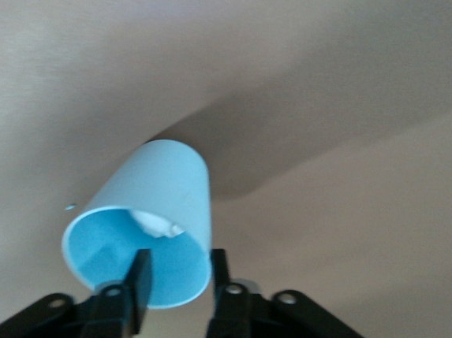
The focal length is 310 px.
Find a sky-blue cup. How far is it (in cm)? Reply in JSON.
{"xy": [153, 206], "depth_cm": 13.8}
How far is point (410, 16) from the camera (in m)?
0.170
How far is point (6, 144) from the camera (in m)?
0.218
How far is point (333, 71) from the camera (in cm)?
18.6
